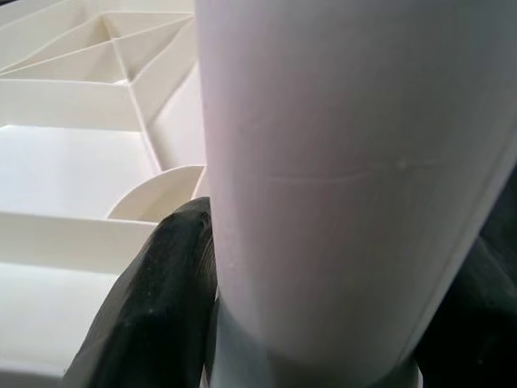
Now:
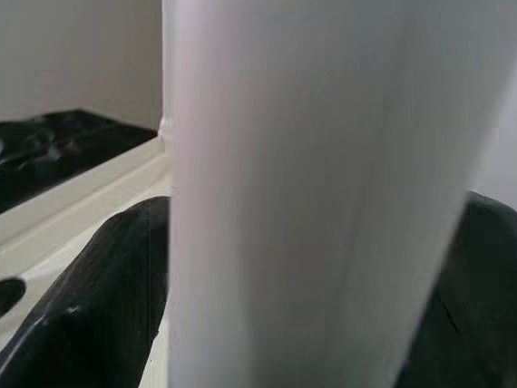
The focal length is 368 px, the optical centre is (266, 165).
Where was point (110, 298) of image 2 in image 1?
on the gripper
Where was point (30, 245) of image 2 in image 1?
out of view
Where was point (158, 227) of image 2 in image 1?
on the gripper
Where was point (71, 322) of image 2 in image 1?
on the gripper
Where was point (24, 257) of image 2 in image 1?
out of view
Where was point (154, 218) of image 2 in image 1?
on the gripper
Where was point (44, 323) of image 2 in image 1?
on the gripper
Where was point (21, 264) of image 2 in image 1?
out of view
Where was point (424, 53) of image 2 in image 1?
out of view
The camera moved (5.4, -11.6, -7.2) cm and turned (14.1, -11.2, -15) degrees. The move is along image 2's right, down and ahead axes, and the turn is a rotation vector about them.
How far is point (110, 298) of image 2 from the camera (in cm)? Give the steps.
Same point in image 1: it moves with the camera, so can't triangulate
Depth ≈ 6.1 cm
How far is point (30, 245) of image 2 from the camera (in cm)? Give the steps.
Same point in image 1: out of view, so can't triangulate
Depth ≈ 36.9 cm
